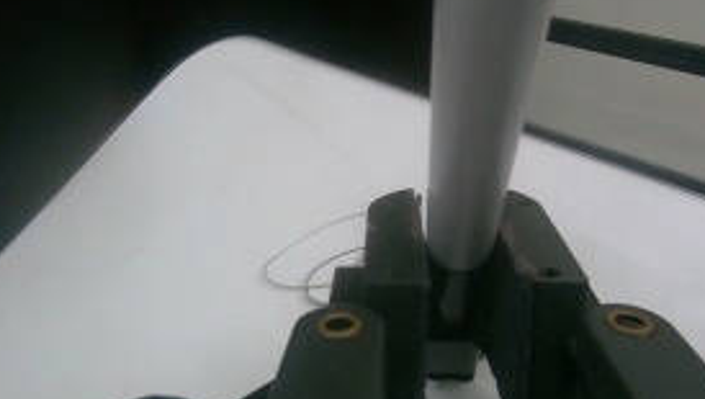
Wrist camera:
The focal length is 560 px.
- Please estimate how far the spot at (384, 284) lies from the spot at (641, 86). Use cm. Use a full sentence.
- In the real scene, the spot at (384, 284) and the spot at (641, 86) are separated by 149.9cm, point to point.
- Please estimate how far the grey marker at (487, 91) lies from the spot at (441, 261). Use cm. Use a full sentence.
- In the real scene, the grey marker at (487, 91) and the spot at (441, 261) are separated by 3.6cm, point to point.
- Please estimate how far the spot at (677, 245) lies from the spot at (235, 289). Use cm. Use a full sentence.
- In the real scene, the spot at (677, 245) and the spot at (235, 289) are separated by 11.0cm, point to point.
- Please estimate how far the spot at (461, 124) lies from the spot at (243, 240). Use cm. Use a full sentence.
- In the real scene, the spot at (461, 124) and the spot at (243, 240) are separated by 11.0cm, point to point.
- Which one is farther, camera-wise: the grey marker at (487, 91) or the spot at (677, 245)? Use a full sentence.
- Ranking the grey marker at (487, 91) and the spot at (677, 245) by depth, the farther comes out as the spot at (677, 245).
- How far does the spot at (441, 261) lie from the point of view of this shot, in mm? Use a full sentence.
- The z-distance from the camera to the spot at (441, 261) is 89mm.
